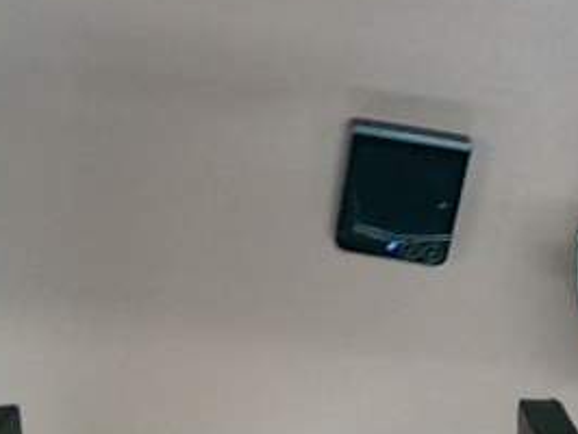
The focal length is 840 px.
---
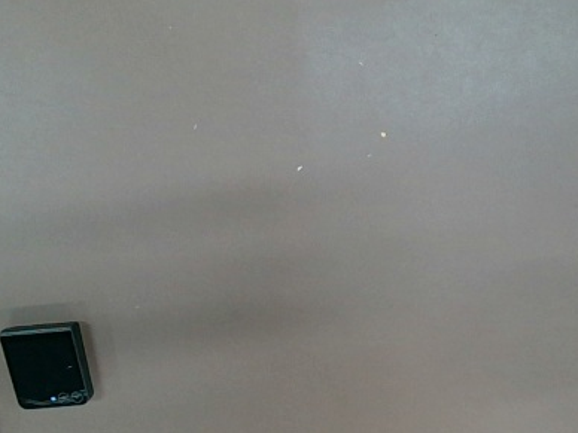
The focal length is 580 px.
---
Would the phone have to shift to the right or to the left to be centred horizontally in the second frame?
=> right
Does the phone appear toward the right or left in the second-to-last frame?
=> right
